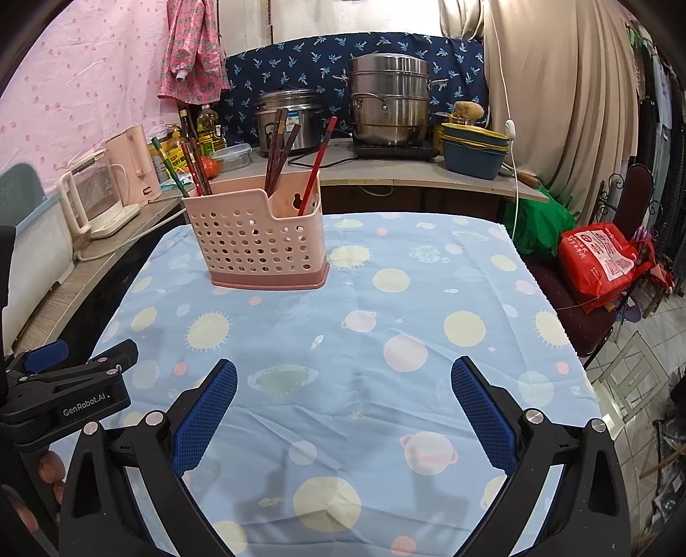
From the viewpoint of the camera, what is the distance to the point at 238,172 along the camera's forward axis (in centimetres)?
79.5

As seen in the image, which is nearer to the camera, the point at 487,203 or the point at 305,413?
the point at 305,413

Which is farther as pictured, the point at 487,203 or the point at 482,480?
the point at 487,203

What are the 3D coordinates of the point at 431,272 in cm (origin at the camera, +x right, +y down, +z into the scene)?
(12.7, -2.3, 37.6)

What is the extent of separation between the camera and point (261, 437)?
208mm

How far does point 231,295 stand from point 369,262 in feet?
0.69

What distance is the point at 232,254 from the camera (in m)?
0.34

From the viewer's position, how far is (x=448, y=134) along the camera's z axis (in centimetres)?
63.9

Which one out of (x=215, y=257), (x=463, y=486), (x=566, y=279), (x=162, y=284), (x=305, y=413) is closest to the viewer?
(x=463, y=486)

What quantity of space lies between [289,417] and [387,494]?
0.374 ft

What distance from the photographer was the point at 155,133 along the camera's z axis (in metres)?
0.80

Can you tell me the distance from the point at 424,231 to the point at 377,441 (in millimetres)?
378

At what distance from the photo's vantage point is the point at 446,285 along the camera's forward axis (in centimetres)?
35.2

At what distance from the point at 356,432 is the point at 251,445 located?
97 millimetres

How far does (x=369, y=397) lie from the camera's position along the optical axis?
23.6 cm

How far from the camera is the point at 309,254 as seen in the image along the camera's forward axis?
0.34 metres

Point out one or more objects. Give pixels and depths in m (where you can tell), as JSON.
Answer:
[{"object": "red bag", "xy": [600, 257]}, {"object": "steel steamer pot", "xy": [390, 99], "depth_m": 0.654}, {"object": "rice cooker", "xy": [292, 118]}, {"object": "pink perforated utensil holder", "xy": [257, 240], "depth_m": 0.327}, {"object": "blue planet-print tablecloth", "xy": [365, 343], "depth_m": 0.287}]

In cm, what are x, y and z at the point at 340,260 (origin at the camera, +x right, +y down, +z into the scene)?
(-0.6, -4.3, 41.0)
